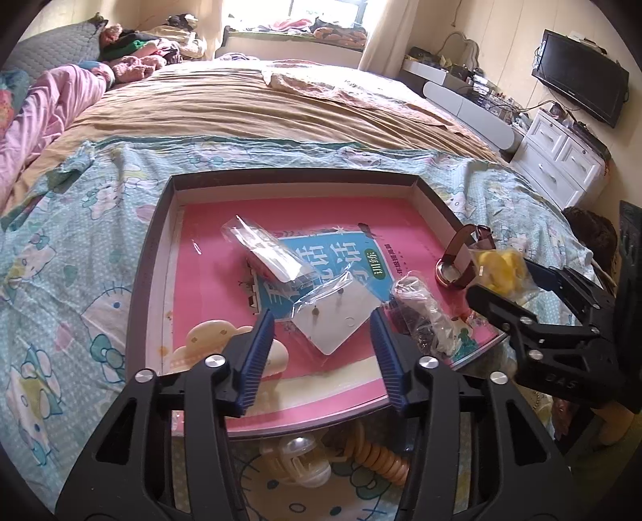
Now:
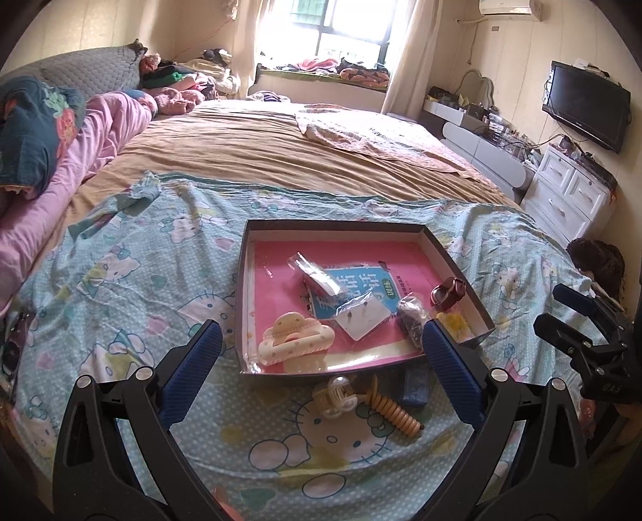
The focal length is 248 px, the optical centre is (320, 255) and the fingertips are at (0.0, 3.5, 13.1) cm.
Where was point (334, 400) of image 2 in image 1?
[291, 473]
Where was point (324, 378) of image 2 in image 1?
[272, 434]
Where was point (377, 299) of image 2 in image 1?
[359, 282]
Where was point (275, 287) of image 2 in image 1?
[203, 270]
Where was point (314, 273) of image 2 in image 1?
[259, 246]
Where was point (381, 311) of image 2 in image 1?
[365, 302]
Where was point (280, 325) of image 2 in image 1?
[196, 343]
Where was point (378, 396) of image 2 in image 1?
[367, 446]
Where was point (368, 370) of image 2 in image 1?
[349, 417]
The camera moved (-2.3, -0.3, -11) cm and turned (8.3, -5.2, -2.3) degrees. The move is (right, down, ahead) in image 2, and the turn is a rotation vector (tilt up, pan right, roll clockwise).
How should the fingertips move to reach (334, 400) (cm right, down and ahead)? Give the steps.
Same point in image 1: (291, 473)
Lens distortion: too large to triangulate
Depth: about 17.9 cm
Right of the camera: about 1.2 cm
Down from the camera: about 11.9 cm
From the fingertips = (right, down, depth) - fingertips = (1.2, 11.9, 17.9) - (0.0, 3.5, 13.1) = (1.2, 8.4, 4.8) cm
If I closed now, would that point be between the fingertips? no
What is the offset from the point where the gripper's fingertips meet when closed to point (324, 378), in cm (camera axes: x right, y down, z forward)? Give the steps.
Same point in image 1: (272, 434)
Lens distortion: too large to triangulate
Depth: about 19.8 cm
Right of the camera: about 0.4 cm
Down from the camera: about 10.7 cm
From the fingertips = (right, down, depth) - fingertips = (0.4, 10.7, 19.8) - (0.0, 3.5, 13.1) = (0.4, 7.2, 6.7) cm
If I closed now, would that point be between the fingertips? no
